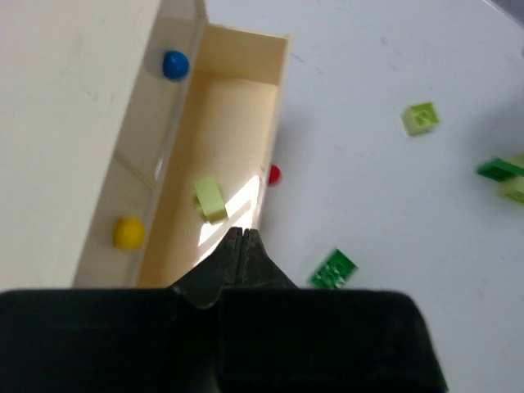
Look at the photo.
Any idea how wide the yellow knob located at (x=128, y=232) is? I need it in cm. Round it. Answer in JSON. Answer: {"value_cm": 2}
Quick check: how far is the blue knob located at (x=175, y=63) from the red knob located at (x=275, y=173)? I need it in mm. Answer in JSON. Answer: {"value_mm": 119}
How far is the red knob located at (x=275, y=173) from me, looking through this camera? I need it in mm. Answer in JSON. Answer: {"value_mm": 273}
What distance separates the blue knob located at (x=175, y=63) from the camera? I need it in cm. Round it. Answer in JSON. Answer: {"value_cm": 20}
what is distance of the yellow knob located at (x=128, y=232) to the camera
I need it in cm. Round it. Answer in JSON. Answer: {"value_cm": 18}
